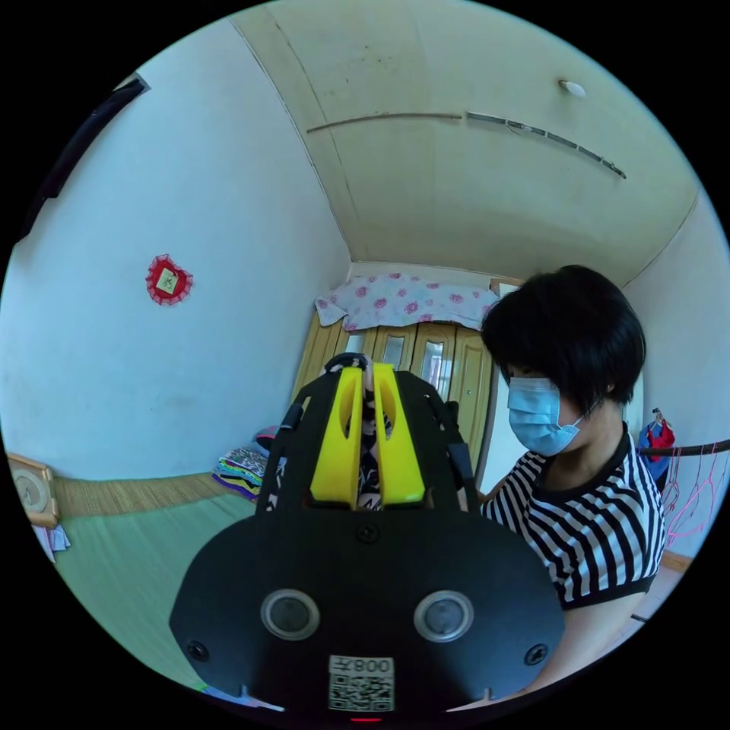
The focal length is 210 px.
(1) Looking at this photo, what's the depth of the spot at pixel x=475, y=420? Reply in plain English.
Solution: The range from the camera to the spot at pixel x=475, y=420 is 194 cm.
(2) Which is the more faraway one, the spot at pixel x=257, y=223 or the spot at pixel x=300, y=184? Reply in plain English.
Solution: Of the spot at pixel x=257, y=223 and the spot at pixel x=300, y=184, the camera is farther from the spot at pixel x=300, y=184.
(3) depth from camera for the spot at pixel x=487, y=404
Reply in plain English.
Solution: The spot at pixel x=487, y=404 lies at roughly 196 cm from the camera.
